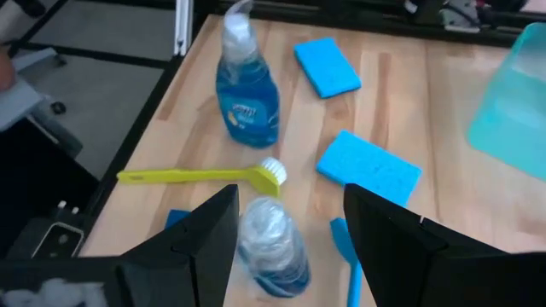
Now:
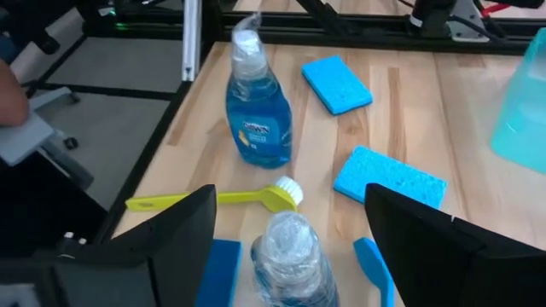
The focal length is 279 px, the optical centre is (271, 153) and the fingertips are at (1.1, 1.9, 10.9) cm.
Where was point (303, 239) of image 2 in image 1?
[277, 222]
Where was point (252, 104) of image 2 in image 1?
[241, 87]
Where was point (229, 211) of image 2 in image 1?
[216, 187]
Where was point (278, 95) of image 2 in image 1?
[267, 80]
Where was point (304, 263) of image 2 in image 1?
[277, 243]
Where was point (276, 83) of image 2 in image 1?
[265, 68]
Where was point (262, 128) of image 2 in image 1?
[250, 110]
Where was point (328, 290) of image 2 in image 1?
[299, 264]
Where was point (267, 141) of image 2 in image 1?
[255, 123]
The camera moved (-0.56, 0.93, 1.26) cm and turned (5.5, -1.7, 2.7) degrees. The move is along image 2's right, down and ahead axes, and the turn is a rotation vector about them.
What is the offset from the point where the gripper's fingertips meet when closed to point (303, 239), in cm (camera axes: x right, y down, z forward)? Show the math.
Match in image 1: (277, 222)
Lens distortion: small, but the shift is too small to rely on once the turn is undone
Depth by eye ~ 12.7 cm
Right of the camera = (x - centre x) * depth / focal length = (303 - 271) * 12.7 / 279 = 1.5 cm
Down from the camera = (y - centre y) * depth / focal length = (239 - 153) * 12.7 / 279 = 3.9 cm
Offset = (right, down, depth) - fingertips = (1.5, 3.9, 12.7) - (1.1, 1.9, 10.9) = (0.4, 2.0, 1.8) cm
Between the fingers? no
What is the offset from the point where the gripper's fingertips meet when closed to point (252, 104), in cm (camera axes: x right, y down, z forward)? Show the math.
Match in image 1: (241, 87)
Lens distortion: small
Corrected for the turn = (241, 87) rotated by (-5.5, 1.7, -2.7) degrees = (247, 116)
Parallax in y = 116 - 104 = 12 px
Pixels from centre = 116 - 153 = -37 px
Depth = (focal length * move down - pixels from centre * move ahead) / parallax = (279 * 0.93 - (-37) * 1.26) / 12 = (259.47 - (-46.62)) / 12 = 306.09 / 12 = 25.5 cm
Right of the camera = (x - centre x) * depth / focal length = (252 - 271) * 25.5 / 279 = -1.7 cm
Down from the camera = (y - centre y) * depth / focal length = (104 - 153) * 25.5 / 279 = -4.5 cm
Offset = (right, down, depth) - fingertips = (-1.7, -4.5, 25.5) - (1.1, 1.9, 10.9) = (-2.8, -6.4, 14.6) cm
Between the fingers? no
